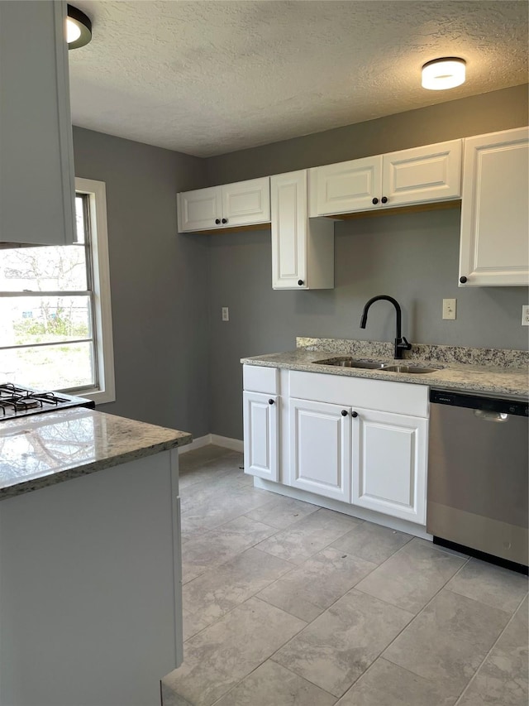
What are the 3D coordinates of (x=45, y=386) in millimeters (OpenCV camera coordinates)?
(-1443, 224, 3451)

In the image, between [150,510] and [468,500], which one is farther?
[468,500]

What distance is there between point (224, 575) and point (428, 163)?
7.72ft

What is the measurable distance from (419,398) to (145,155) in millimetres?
2635

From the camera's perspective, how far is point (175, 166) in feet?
13.3

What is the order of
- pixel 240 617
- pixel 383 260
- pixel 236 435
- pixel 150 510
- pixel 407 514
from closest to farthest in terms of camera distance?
pixel 150 510 → pixel 240 617 → pixel 407 514 → pixel 383 260 → pixel 236 435

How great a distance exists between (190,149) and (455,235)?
82.2 inches

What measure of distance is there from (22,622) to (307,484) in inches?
81.4

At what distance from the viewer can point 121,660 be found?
1.56m

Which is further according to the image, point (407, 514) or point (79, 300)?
point (79, 300)

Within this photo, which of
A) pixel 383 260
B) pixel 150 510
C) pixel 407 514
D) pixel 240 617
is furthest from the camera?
pixel 383 260

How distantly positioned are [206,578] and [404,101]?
277cm

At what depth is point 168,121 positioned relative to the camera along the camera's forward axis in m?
3.30

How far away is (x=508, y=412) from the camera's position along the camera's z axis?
7.78 ft

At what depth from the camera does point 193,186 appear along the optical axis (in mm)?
4184

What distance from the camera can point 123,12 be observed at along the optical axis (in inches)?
79.0

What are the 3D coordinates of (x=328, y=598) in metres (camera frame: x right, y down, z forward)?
(0.28, 1.08, 2.30)

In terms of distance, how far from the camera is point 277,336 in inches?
158

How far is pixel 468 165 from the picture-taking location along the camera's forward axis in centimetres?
267

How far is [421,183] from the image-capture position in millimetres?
2844

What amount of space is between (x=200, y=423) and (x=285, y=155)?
2.23 m

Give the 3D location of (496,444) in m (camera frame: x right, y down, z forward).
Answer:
(1.07, 0.42, 2.42)

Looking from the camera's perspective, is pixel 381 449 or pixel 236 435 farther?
pixel 236 435
